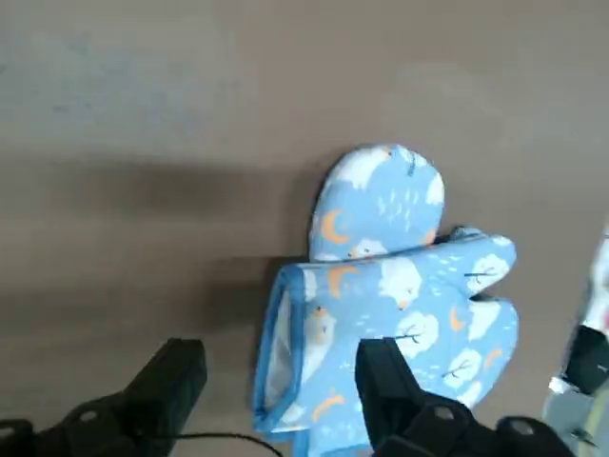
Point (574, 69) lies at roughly 33 cm from the camera.
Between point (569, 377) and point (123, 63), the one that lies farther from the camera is point (569, 377).
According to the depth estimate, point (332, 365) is 25 cm from the camera.
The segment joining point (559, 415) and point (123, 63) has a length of 258 cm.
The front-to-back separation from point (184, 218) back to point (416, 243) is 5 cm.
